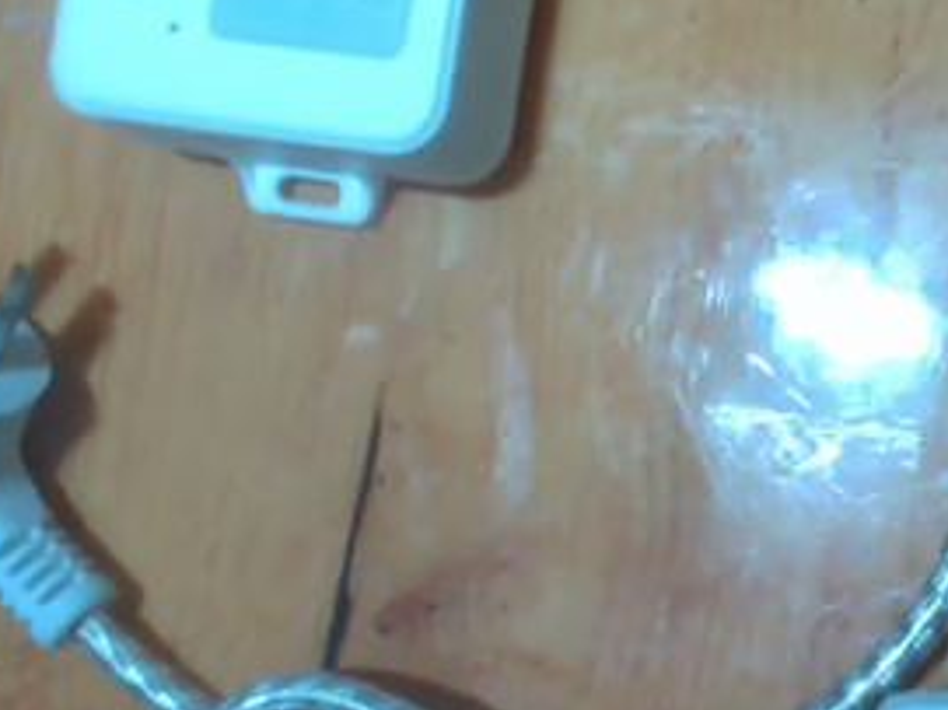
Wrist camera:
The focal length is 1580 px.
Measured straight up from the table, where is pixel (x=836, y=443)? 0.0 centimetres
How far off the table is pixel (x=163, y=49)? 3.3 centimetres
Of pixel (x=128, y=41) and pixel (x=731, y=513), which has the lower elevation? Pixel (x=731, y=513)
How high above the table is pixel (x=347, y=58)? 3.2 centimetres
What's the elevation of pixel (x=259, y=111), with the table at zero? 3.2 centimetres
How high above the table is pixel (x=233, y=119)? 3.2 centimetres
